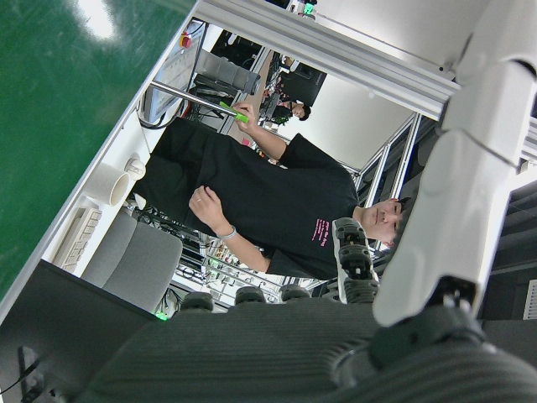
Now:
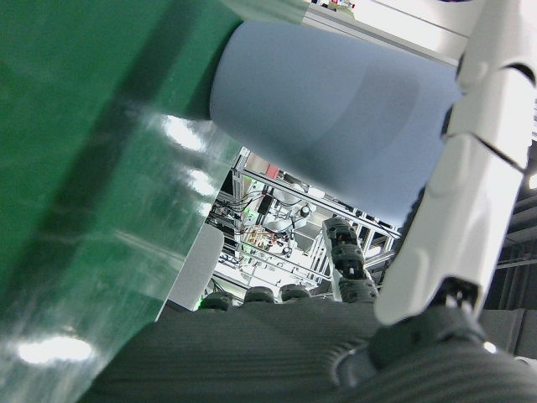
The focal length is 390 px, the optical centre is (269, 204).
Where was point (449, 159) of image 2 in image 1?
moved
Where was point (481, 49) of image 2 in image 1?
moved
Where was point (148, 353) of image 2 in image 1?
on the gripper
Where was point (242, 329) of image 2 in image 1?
on the gripper
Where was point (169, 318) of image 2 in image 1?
on the gripper
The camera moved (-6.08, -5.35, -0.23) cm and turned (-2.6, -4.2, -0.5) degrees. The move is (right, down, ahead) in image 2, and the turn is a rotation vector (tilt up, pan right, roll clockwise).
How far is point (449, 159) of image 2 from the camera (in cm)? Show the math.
In image 1: it moved, so can't triangulate
Depth ≈ 8.1 cm
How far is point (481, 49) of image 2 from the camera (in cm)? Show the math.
In image 1: it moved, so can't triangulate
Depth ≈ 8.4 cm
